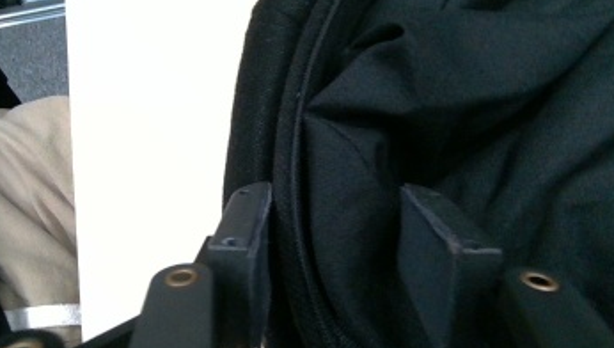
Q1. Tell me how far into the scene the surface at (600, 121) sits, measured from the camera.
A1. About 9.7cm from the camera.

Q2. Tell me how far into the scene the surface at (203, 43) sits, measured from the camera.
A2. About 17.1cm from the camera.

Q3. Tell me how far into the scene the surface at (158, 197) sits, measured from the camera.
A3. About 14.3cm from the camera.

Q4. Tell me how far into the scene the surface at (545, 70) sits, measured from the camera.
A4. About 9.8cm from the camera.

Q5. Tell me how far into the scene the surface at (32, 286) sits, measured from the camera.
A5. About 21.8cm from the camera.

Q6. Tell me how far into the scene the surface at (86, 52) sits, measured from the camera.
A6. About 16.8cm from the camera.

